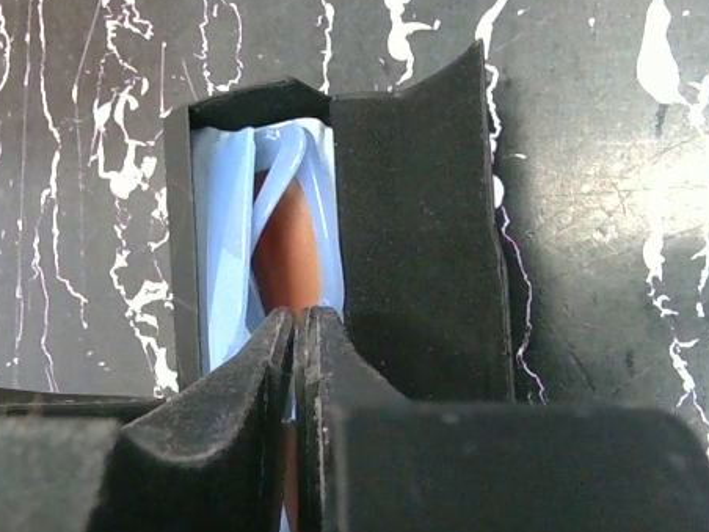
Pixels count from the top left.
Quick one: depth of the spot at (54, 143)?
251mm or so.

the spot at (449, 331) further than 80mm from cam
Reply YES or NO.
YES

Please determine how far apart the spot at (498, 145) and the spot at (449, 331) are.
It's about 52mm.

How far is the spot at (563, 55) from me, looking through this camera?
Roughly 161mm from the viewpoint.

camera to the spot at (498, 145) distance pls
Roughly 168mm from the viewpoint.

